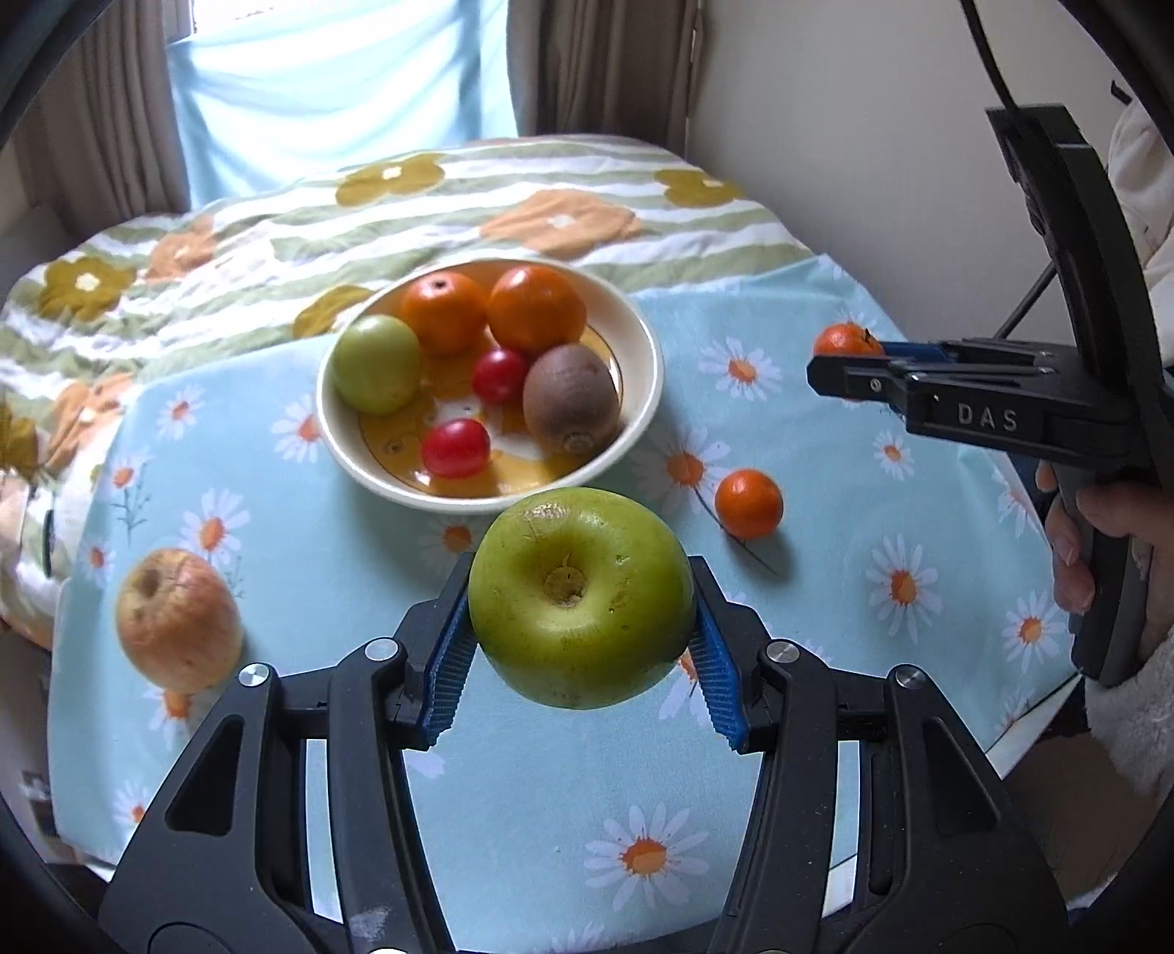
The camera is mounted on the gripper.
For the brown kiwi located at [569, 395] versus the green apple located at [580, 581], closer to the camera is the green apple.
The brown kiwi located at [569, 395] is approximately five centimetres in width.
